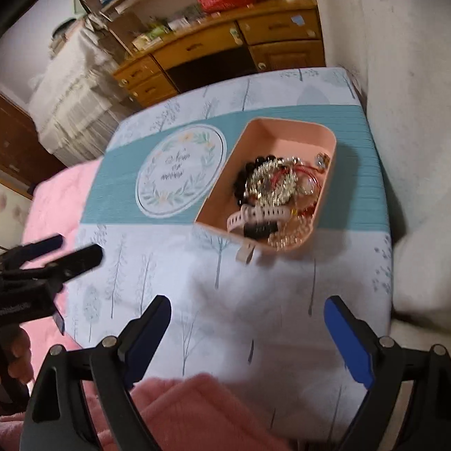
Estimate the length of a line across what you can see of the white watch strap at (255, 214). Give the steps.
Physical span ~ 6.8 cm
Endpoints: (227, 220), (289, 207)
Span in pixels = sqrt((289 - 227)**2 + (220 - 207)**2) = 63 px
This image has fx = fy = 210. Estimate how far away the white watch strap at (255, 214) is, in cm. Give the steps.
Depth = focal length * physical span / span in pixels = 210 * 6.8 / 63 = 22.7 cm
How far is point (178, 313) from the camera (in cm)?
27.1
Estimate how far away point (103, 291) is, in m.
0.336
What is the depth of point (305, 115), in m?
0.301
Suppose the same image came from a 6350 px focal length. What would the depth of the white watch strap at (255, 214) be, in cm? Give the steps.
Depth = focal length * physical span / span in pixels = 6350 * 6.8 / 63 = 685.4 cm
